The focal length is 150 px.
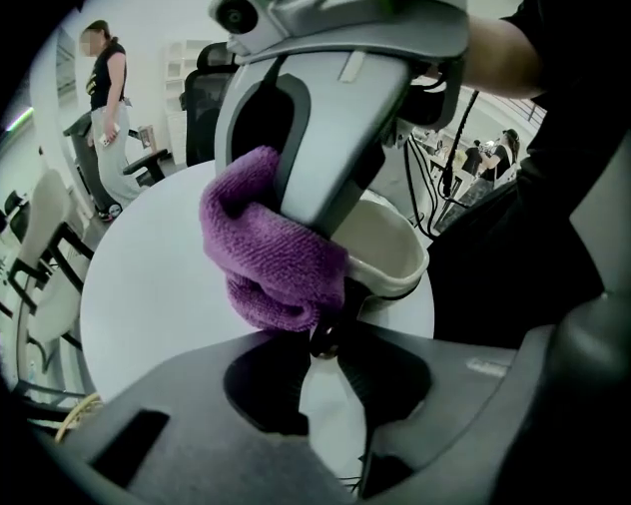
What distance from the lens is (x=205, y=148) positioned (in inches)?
23.05

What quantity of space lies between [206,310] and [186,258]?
70 mm

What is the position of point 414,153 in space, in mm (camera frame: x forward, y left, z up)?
(475, -401, 404)

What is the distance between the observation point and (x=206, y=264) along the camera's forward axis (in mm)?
148

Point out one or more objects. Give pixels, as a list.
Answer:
- purple cloth [271, 261]
- cream mug [385, 247]

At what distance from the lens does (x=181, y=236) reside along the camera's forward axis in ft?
0.521

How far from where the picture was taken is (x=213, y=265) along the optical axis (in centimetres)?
15.0

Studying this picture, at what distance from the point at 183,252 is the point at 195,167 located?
0.779ft

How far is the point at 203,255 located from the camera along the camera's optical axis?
153 millimetres

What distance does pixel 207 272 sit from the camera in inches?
5.64

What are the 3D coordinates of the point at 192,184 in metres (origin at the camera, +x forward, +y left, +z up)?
(0.222, 0.230, 0.126)

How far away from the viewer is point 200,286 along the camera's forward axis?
0.132 meters

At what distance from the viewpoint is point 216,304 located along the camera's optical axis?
0.127 m

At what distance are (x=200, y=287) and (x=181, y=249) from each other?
0.063 m

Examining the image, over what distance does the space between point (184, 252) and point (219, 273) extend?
0.186 ft
